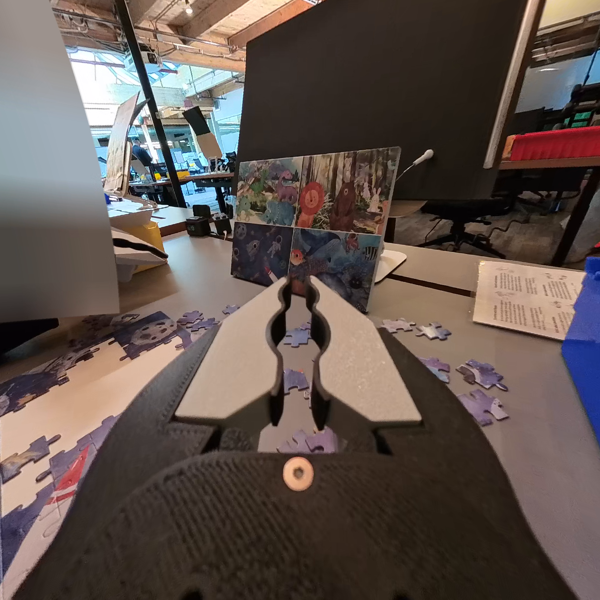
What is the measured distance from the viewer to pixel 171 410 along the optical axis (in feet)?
0.215

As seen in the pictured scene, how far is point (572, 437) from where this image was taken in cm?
19.9

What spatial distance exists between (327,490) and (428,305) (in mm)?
375

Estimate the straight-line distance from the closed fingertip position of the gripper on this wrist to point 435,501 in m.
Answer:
0.121

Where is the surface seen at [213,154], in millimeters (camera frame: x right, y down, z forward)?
(-927, -1569, 2709)

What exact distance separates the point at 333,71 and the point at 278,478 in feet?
1.686

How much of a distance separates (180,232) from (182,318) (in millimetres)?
624

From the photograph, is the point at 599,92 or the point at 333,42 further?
the point at 599,92

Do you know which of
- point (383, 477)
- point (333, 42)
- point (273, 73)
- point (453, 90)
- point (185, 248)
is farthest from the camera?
point (185, 248)

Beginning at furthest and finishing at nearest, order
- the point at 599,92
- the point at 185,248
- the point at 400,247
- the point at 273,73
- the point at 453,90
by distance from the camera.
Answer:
the point at 599,92 > the point at 185,248 > the point at 400,247 > the point at 273,73 > the point at 453,90

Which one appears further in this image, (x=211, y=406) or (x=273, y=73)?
(x=273, y=73)

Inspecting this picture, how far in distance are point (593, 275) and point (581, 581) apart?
22.9cm

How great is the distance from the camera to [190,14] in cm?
477.2

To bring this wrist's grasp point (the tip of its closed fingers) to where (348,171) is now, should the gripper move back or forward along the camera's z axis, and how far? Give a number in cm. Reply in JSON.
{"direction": "forward", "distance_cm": 20.9}

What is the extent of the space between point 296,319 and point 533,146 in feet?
4.949

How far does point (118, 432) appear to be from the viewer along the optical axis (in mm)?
60

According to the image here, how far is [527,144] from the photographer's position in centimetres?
116.1

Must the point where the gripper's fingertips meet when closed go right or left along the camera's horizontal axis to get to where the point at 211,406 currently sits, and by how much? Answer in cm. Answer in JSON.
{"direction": "left", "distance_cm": 2.3}

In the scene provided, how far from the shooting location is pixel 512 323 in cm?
31.7

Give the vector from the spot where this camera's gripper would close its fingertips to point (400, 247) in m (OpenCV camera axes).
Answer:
(0.236, -0.109, 0.437)

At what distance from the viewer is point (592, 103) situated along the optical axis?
4.301ft

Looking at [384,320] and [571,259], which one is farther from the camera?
[571,259]

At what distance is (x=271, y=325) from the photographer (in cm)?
9.6

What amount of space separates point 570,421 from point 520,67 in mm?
356

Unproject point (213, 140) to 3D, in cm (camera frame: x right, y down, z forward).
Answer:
(-88.9, -165.0, 259.9)

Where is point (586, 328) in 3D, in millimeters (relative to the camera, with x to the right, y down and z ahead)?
(258, 26, 227)

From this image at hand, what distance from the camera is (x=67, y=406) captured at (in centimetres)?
27.4
